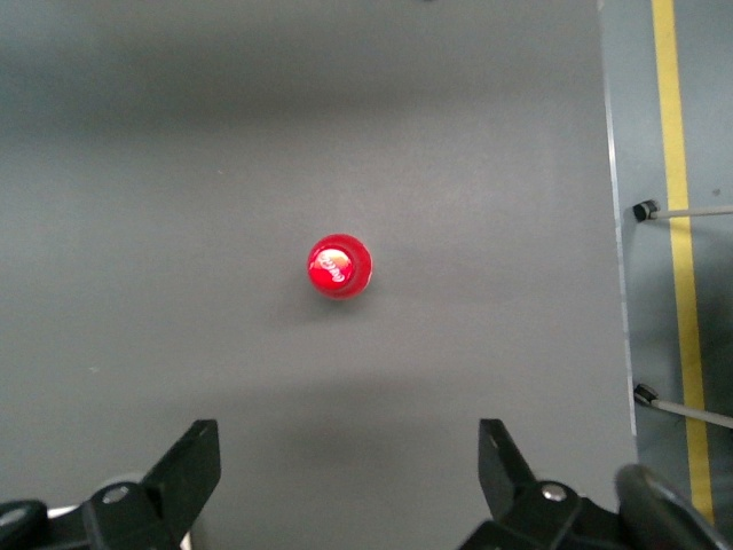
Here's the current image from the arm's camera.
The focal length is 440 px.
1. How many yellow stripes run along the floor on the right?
One
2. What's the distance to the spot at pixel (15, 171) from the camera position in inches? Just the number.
17.0
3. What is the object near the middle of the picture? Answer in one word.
Bottle
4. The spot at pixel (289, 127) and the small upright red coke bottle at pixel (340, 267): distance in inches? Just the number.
8.1
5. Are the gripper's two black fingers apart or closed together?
Apart
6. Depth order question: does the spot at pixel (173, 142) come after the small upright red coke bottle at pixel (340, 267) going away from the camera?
Yep.
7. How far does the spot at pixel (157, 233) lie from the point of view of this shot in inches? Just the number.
17.3
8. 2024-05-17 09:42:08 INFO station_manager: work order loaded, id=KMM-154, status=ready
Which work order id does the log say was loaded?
KMM-154
